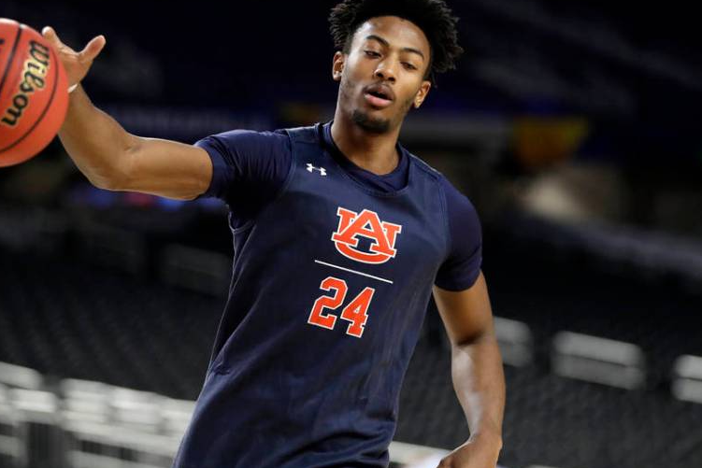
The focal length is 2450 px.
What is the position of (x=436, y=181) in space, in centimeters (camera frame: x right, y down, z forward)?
(20, -12, 576)

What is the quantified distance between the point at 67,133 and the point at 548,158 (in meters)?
39.9

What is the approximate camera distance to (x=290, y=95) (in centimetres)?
4050

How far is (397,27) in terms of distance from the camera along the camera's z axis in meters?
5.45

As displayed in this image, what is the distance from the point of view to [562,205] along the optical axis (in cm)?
5108

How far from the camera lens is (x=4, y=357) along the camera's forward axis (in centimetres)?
2510

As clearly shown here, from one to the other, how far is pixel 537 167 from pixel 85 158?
135ft

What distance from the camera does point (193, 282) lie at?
125ft

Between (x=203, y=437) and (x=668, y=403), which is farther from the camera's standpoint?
(x=668, y=403)

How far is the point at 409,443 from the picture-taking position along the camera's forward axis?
22.0m

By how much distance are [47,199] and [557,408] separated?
18728 mm

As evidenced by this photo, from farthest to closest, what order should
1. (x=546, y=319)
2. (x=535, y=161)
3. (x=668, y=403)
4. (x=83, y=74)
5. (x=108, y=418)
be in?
(x=535, y=161), (x=546, y=319), (x=668, y=403), (x=108, y=418), (x=83, y=74)

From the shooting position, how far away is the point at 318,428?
16.9 feet

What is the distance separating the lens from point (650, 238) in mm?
47063

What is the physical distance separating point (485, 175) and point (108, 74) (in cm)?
1262

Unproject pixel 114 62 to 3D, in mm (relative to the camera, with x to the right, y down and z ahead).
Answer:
(-3694, -2687, 38275)

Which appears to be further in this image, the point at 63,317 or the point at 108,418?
the point at 63,317

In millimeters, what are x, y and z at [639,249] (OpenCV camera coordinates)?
(5387, 297, 45838)

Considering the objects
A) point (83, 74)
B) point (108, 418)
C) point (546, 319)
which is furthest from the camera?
point (546, 319)

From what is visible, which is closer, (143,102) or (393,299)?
(393,299)

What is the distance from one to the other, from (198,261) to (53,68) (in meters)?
34.2

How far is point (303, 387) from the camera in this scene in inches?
203

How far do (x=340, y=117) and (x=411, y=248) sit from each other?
35 centimetres
